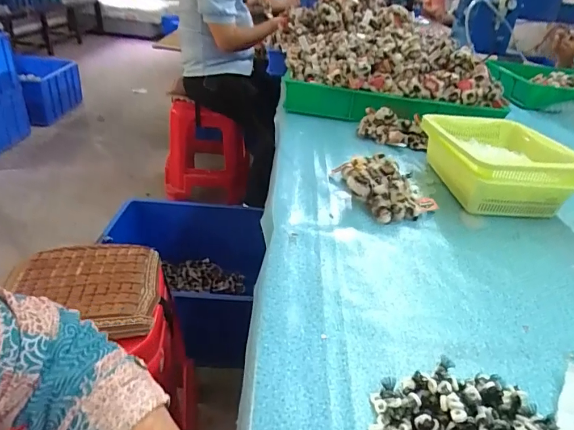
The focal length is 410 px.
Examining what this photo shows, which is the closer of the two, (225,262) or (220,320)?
(220,320)

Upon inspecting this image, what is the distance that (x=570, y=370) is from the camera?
0.396 meters

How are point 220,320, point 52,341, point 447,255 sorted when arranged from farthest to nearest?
point 220,320
point 447,255
point 52,341

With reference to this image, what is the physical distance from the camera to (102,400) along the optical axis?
28.9cm

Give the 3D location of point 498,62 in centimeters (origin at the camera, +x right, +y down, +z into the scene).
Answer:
(74.8, -54.0, 142.1)

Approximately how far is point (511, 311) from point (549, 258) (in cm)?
15.5

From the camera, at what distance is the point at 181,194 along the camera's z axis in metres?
2.030

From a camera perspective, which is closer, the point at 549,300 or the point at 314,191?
the point at 549,300

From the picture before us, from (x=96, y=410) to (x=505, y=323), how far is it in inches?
16.30

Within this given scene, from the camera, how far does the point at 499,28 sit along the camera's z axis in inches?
55.71

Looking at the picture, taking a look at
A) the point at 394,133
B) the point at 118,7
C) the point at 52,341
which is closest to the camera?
the point at 52,341

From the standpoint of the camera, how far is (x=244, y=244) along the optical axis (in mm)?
1525

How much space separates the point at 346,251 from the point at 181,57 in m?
1.395

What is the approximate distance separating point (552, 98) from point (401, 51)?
501 millimetres

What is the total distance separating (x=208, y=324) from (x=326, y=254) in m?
0.784

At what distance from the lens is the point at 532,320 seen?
46.5cm

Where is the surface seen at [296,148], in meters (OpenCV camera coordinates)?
(0.020, -0.140, 0.880)

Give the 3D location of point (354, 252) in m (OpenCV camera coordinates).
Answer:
(0.091, 0.050, 0.550)

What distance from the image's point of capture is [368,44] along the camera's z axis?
92.9 centimetres

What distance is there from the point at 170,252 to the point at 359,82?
0.976 metres

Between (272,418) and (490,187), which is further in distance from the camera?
(490,187)

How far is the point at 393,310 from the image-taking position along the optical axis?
1.539 ft

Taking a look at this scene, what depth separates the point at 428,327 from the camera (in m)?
0.447
